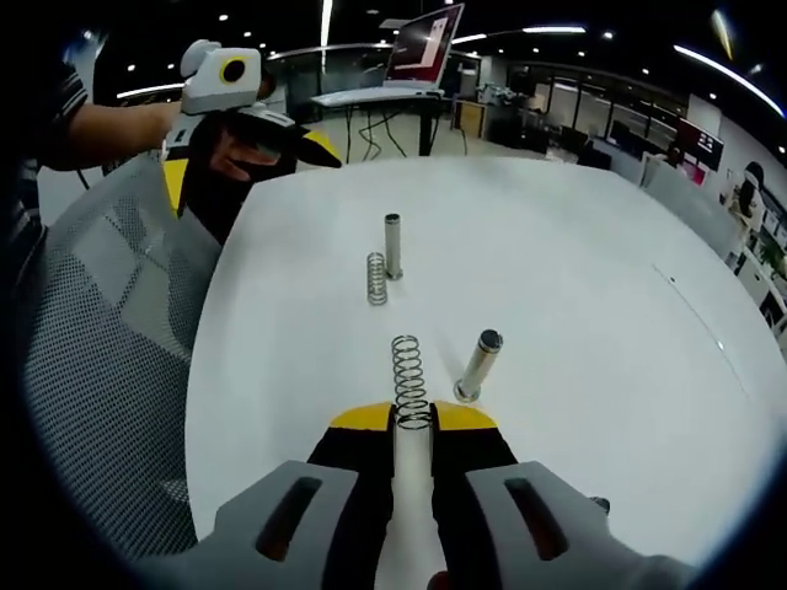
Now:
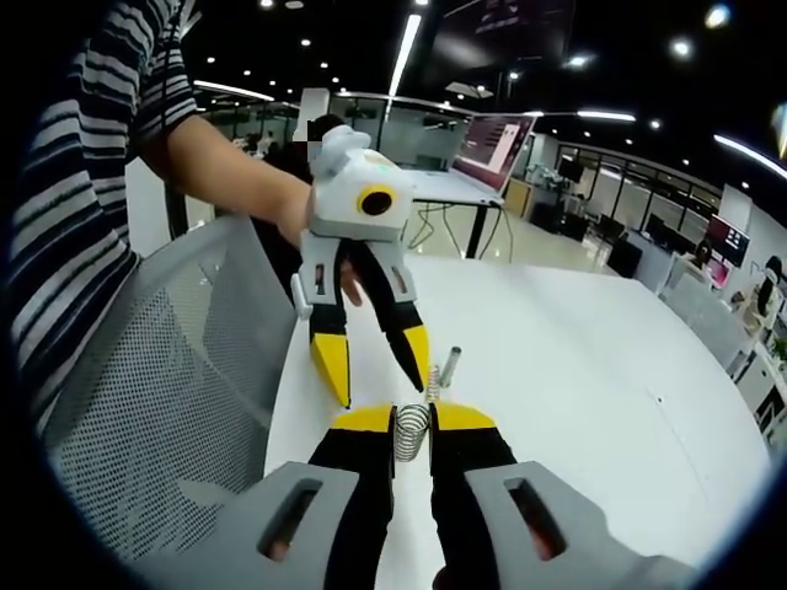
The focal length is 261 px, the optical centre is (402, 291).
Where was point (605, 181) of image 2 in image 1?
[561, 94]
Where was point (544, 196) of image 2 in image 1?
[499, 113]
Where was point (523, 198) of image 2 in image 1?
[478, 118]
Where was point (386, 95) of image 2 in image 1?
[318, 46]
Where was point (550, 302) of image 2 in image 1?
[518, 183]
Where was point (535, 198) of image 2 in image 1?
[490, 116]
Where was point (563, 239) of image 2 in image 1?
[526, 152]
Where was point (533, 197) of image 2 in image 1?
[487, 116]
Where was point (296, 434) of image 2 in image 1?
[211, 374]
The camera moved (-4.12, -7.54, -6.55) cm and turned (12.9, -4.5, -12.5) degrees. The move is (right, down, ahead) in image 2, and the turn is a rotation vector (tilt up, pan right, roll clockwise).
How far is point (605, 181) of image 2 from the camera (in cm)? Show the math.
In image 1: (561, 94)
Lens distortion: too large to triangulate
Depth by eye ~ 400.5 cm
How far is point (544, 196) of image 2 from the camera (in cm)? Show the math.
In image 1: (499, 113)
Lens distortion: too large to triangulate
Depth by eye ~ 451.0 cm
